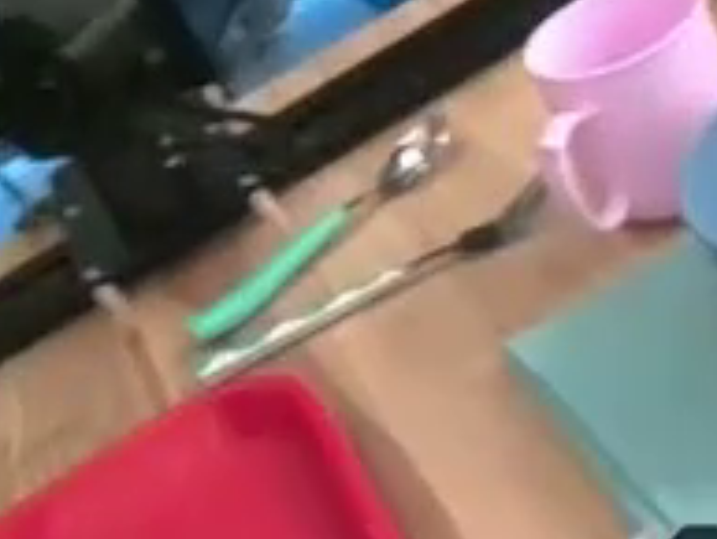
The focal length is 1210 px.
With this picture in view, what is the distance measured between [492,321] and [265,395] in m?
0.108

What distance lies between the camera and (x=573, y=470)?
0.453m

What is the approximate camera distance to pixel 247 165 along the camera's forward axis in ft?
2.558

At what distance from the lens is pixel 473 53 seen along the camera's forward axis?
793mm

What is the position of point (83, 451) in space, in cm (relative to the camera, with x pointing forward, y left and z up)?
(64.2, 13.4, -9.3)

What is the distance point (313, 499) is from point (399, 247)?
0.598ft

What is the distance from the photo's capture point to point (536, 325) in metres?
0.541

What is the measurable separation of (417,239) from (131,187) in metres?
0.196

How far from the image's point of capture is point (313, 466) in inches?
20.73

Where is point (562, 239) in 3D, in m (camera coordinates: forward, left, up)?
(0.586, -0.101, 0.015)

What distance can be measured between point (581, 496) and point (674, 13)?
0.236m

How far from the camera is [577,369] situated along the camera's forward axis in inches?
19.19

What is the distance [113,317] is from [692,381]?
0.402 meters

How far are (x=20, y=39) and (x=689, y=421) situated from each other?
43.4cm

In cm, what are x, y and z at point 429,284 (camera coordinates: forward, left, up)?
(61.1, -3.8, -0.8)

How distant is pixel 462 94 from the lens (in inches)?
30.35

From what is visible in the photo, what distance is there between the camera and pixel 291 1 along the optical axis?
11.305ft

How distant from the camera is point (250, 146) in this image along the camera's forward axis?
802 mm
